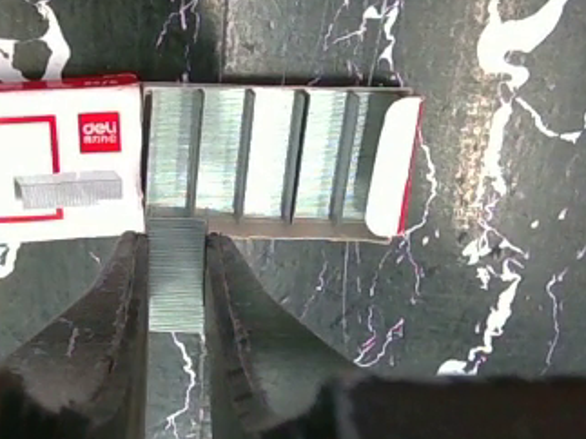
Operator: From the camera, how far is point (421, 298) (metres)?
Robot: 0.216m from the camera.
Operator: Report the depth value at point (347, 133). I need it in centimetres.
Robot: Close to 18.9cm.
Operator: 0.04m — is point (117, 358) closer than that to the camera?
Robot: No
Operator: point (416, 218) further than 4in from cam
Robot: Yes
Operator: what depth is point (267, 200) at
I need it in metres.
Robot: The camera is 0.193m from point (267, 200).
